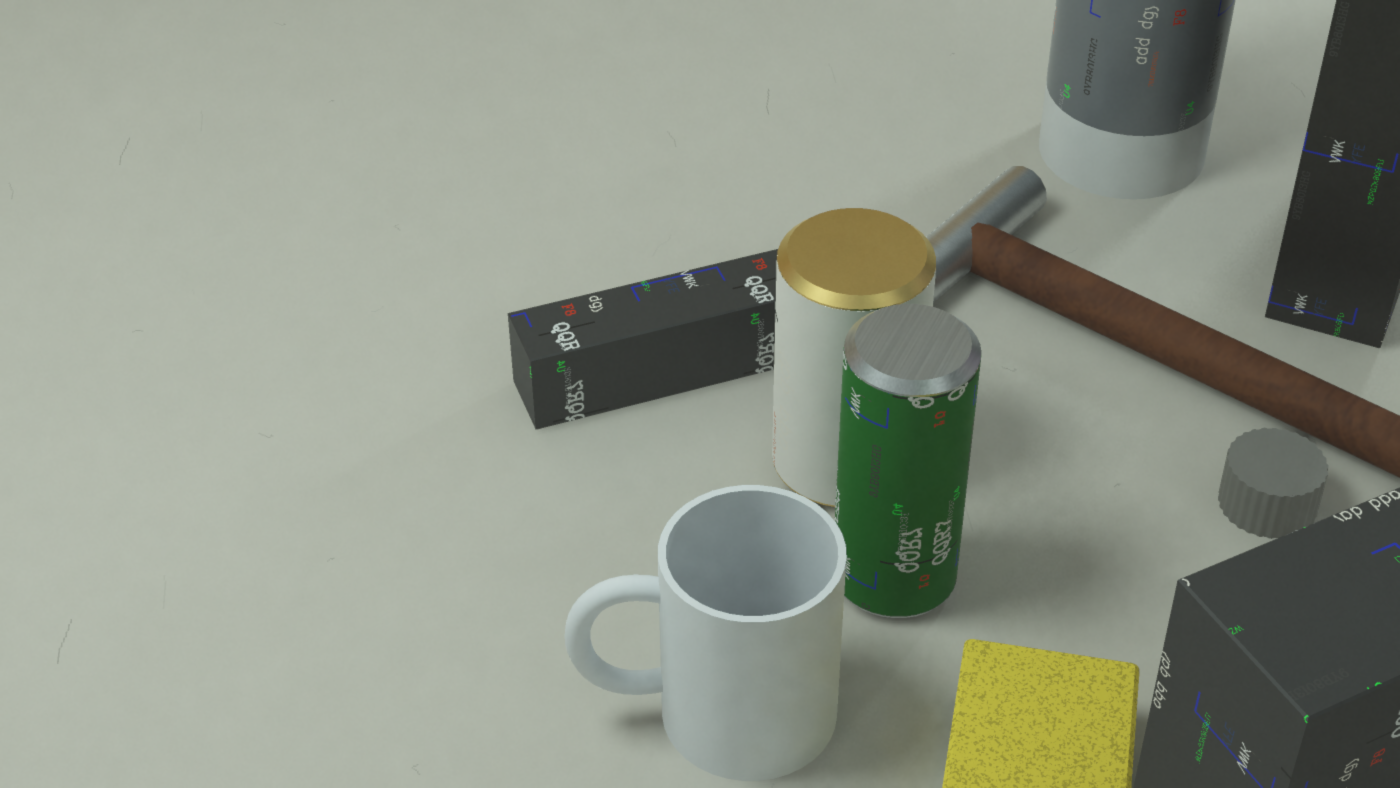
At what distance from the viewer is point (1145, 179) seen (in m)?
1.10

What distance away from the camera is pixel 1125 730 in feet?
2.67

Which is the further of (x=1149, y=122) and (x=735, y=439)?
(x=1149, y=122)

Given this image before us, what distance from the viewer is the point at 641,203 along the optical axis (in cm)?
111.1

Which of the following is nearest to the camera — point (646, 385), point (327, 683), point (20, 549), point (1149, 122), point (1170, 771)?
point (1170, 771)

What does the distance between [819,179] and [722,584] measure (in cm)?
33.3

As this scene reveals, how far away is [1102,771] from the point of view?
0.80 meters

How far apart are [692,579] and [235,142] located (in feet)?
1.47

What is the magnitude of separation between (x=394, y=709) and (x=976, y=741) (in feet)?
0.77

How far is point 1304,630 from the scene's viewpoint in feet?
2.02

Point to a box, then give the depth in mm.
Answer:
(645,340), 972 mm

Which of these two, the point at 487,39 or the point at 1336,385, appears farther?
the point at 487,39

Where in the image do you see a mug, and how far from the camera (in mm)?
[732,664], 791 mm

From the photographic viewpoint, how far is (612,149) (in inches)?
45.14

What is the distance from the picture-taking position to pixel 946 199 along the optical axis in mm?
1112

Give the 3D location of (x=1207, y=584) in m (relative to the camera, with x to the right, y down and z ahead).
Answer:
(0.149, 0.056, 0.630)

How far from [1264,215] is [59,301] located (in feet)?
2.00

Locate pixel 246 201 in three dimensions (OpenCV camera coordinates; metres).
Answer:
(-0.236, -0.100, 1.114)

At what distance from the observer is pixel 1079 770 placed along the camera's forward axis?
2.619 ft
